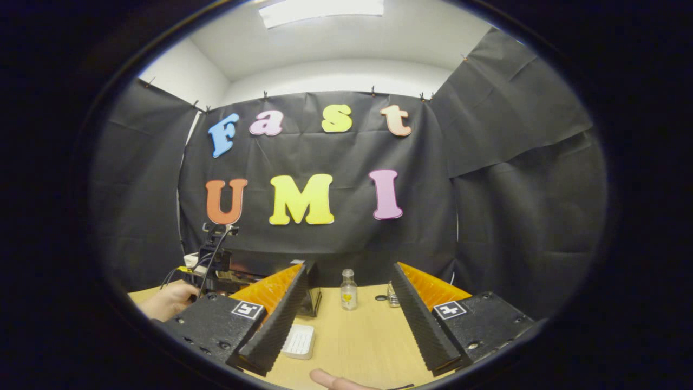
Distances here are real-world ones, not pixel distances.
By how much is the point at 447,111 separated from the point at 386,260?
110.8 cm

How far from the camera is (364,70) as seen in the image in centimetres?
133.6

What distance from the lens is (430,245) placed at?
2.895ft

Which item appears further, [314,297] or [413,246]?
[413,246]

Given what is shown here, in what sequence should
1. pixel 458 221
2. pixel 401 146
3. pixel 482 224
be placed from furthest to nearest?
pixel 401 146 → pixel 458 221 → pixel 482 224

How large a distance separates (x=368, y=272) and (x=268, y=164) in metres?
0.89

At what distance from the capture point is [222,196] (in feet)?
2.80

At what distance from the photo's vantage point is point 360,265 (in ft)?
2.84

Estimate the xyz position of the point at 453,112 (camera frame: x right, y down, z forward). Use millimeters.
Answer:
(654, -597, 806)

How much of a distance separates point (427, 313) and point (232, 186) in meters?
1.10

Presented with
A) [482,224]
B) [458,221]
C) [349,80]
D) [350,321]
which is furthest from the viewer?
[349,80]

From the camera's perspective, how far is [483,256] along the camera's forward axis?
0.60m

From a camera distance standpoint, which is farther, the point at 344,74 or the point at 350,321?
the point at 344,74

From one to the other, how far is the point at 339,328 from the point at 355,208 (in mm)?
657

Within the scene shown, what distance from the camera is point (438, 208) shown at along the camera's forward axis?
0.91 metres

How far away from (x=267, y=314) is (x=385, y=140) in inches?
41.74

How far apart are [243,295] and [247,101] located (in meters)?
1.45

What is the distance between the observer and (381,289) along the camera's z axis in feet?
2.36

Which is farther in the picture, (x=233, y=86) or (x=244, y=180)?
(x=233, y=86)

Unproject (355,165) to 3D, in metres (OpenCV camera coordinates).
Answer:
(0.043, -0.206, 0.951)

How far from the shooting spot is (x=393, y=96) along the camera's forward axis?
1059 millimetres

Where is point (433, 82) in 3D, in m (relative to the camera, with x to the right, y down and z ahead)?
(0.967, -1.479, 1.361)

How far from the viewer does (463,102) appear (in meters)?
0.69
